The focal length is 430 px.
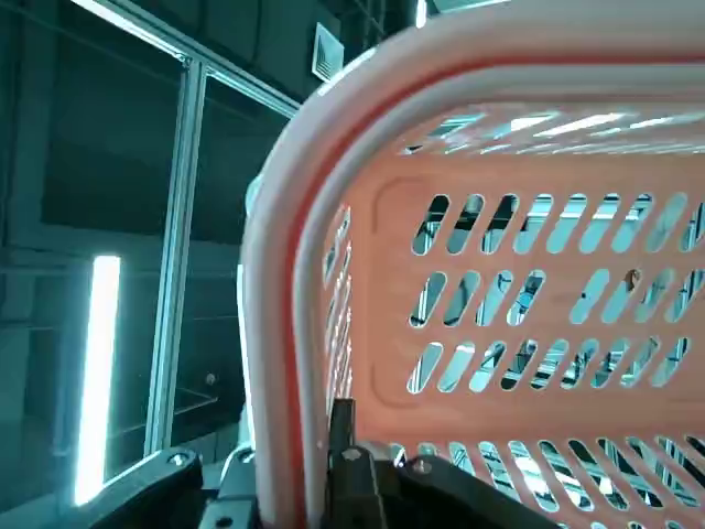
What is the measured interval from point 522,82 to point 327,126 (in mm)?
36

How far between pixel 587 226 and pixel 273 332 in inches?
8.41

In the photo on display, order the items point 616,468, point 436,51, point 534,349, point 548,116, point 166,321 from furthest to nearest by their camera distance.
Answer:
point 166,321 → point 534,349 → point 616,468 → point 548,116 → point 436,51

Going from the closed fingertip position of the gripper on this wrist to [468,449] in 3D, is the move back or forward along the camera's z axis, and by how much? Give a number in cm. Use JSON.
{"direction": "forward", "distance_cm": 7.6}

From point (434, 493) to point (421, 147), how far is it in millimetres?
176

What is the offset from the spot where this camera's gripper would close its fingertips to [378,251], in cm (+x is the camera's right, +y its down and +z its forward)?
(2.2, -6.3, 7.8)

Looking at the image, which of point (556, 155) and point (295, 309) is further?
point (556, 155)

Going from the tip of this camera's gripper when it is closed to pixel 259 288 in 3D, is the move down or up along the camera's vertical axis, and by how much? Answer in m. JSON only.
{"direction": "up", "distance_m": 0.051}

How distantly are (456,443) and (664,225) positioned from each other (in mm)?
165

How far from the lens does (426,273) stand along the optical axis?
0.241 metres

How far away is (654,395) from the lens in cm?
24.3

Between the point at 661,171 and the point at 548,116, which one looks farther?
the point at 661,171

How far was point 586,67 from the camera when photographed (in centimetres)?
7.4

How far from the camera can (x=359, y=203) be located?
8.96 inches

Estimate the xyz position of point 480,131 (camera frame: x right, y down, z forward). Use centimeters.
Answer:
(4.5, -4.7, 15.0)

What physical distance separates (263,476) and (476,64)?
0.091 m

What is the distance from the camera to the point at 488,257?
23.9 cm

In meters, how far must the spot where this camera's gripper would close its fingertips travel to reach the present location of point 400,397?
0.103

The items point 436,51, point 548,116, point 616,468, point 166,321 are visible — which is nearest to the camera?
point 436,51

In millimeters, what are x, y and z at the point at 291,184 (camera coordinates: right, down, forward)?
(-11, -15, 77)

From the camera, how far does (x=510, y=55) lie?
7.3cm

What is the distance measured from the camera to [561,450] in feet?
0.751

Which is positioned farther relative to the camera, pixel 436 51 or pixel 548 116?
pixel 548 116

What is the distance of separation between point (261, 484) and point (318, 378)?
2.6 centimetres

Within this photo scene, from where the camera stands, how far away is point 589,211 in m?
0.232

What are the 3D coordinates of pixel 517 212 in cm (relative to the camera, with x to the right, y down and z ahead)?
(9.0, -3.0, 23.5)

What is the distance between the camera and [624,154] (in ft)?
0.719
